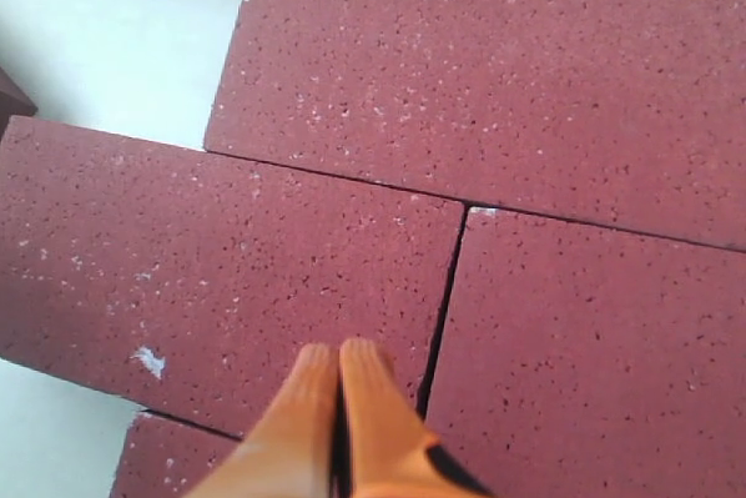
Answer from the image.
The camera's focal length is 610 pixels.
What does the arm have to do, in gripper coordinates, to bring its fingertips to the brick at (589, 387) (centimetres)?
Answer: 9.3 cm to the right, 6.7 cm down, 9.4 cm forward
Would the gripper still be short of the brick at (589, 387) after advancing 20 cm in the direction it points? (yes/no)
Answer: No
